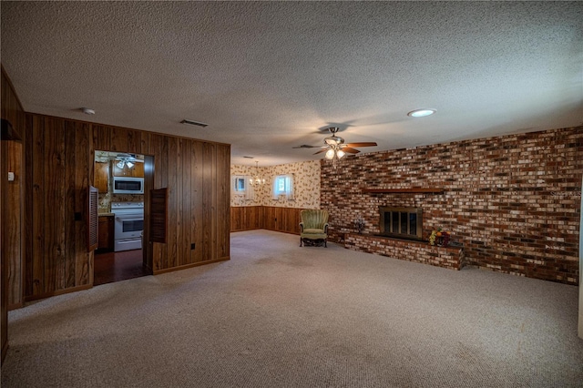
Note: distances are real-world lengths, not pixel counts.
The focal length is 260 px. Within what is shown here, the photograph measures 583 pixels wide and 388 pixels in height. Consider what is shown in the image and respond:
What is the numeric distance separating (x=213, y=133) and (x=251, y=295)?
272 cm

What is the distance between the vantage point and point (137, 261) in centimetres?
524

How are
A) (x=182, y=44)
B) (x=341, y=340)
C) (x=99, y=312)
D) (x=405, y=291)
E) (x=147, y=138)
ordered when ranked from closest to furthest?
(x=182, y=44) → (x=341, y=340) → (x=99, y=312) → (x=405, y=291) → (x=147, y=138)

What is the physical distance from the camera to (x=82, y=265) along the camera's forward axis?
12.5 feet

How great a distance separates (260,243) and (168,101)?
487cm

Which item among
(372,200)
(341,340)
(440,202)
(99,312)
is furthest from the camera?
(372,200)

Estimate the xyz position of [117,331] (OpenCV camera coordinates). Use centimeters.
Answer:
(-175, 139, 260)

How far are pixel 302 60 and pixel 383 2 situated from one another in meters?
0.73

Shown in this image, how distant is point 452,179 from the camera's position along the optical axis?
526cm

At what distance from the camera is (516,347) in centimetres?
238

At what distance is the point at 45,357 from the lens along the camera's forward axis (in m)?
2.20

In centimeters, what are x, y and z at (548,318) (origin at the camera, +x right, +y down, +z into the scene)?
(292, 141, 294)

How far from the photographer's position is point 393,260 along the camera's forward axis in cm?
542

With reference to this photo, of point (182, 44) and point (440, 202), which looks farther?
point (440, 202)

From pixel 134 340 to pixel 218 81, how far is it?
2559 mm

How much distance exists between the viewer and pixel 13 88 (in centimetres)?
259

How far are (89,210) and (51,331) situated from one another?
4.98 feet

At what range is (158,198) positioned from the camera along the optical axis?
4348mm

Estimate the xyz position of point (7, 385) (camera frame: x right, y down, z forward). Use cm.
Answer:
(-204, 138, 186)

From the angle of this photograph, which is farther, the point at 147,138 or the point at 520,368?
the point at 147,138

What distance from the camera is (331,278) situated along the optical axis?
4.25m

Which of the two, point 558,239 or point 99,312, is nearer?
point 99,312

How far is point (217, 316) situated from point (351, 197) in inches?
194
